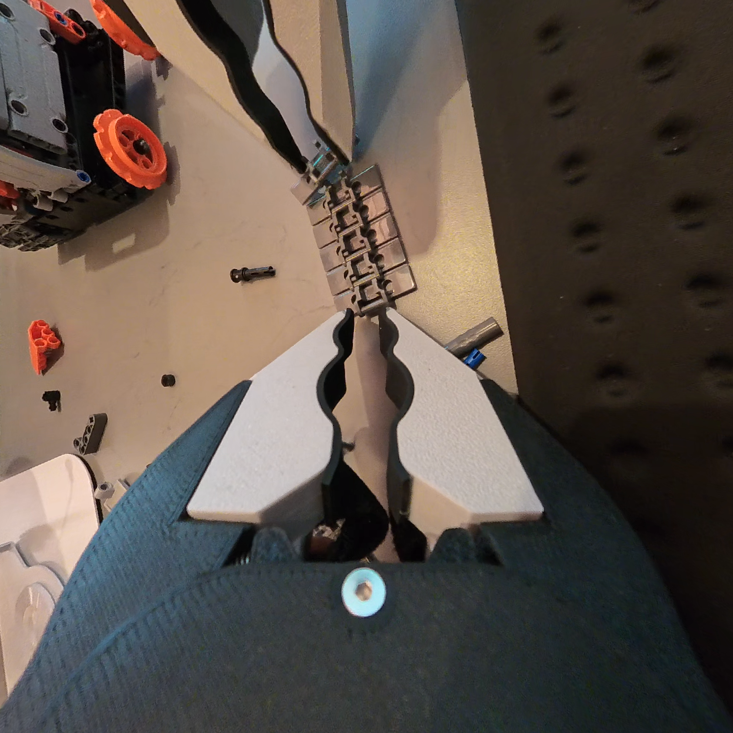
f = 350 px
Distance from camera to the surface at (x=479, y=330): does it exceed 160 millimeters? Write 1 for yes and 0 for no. 0
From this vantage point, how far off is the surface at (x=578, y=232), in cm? It's about 10 centimeters away.
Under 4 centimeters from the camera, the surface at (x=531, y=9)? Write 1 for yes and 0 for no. 0
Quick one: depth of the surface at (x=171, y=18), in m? It's 0.11 meters away.
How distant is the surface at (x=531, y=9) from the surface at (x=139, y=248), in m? Estimated: 0.24 meters.
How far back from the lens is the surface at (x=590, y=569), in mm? Around 57 millimeters.
